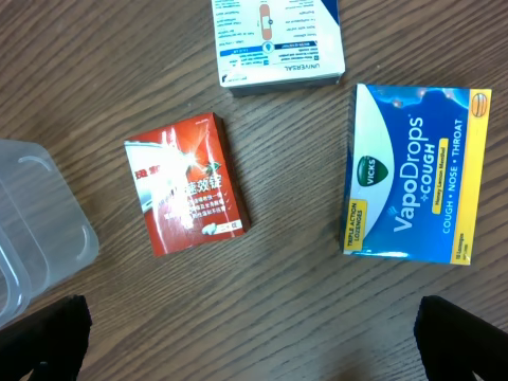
* **the red cardboard box width, estimated:** 7cm.
* **lens-to-red cardboard box distance:** 24cm.
